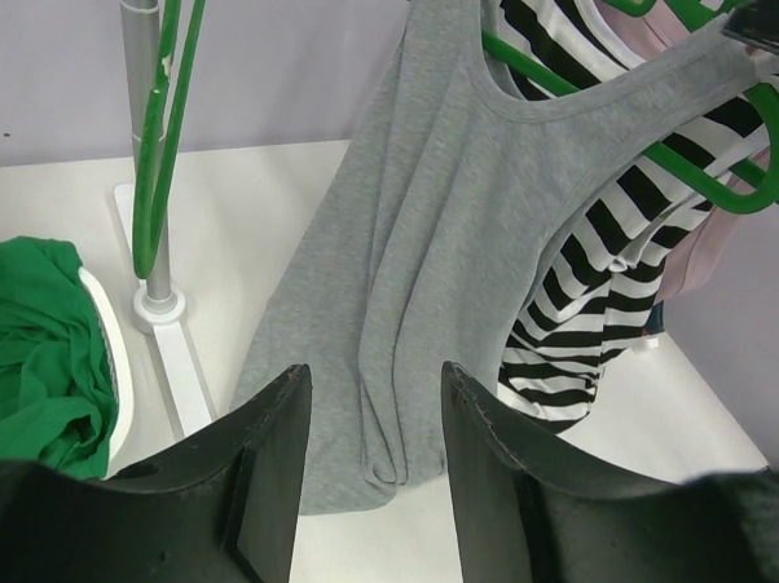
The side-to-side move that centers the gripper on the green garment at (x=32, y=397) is 11.3 inches to the left.
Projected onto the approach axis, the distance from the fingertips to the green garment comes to 5.1 inches.
